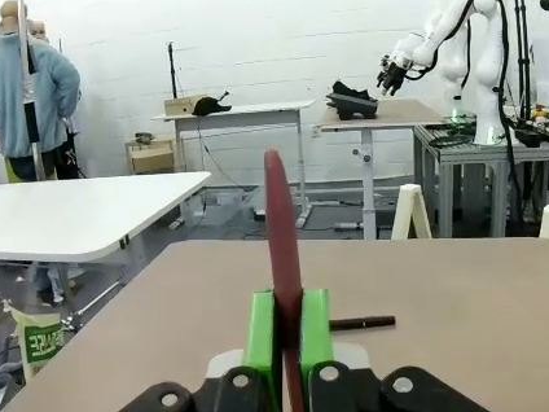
The range from the camera to the point at x=279, y=112 is 3.33m.
Along the camera's viewing axis, the pen @ x=363, y=323 is 0.47m out.
Ranking the point at x=473, y=188 and the point at x=306, y=169 by depth, the farther comes out as the point at x=306, y=169.
